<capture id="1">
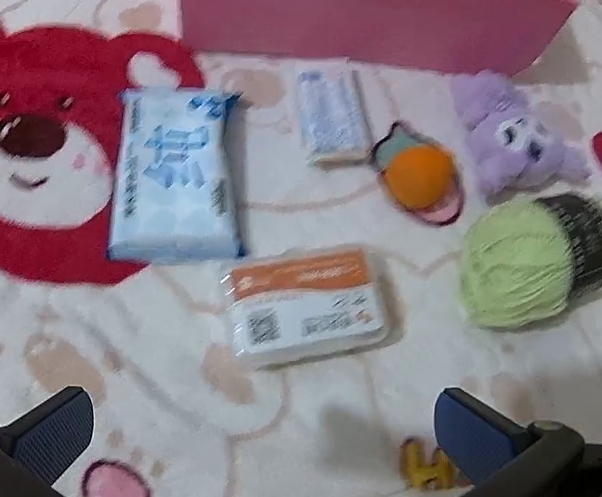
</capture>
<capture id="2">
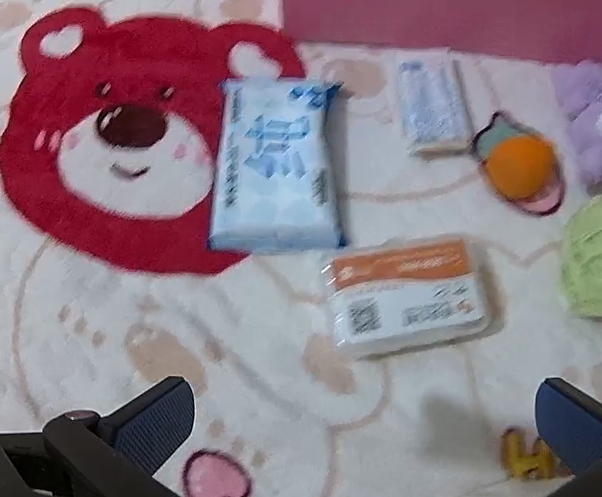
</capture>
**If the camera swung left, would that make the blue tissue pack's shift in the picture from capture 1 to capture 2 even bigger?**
Yes.

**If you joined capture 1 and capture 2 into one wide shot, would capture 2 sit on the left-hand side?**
Yes.

